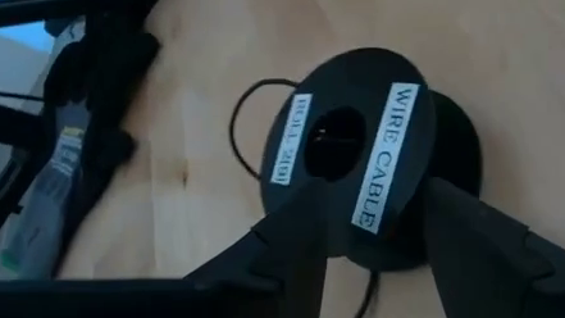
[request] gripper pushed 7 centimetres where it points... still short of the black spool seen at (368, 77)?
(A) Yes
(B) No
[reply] B
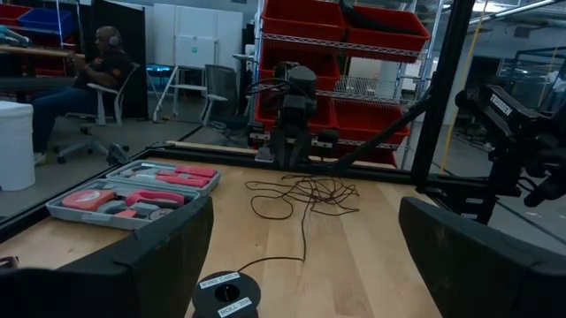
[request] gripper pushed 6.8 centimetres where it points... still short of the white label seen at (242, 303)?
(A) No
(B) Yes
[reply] B
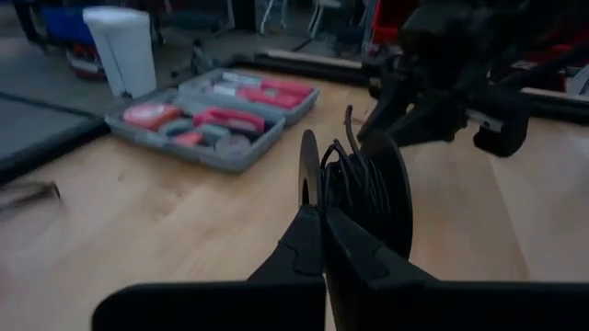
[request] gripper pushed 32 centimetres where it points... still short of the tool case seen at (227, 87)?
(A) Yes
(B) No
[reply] A
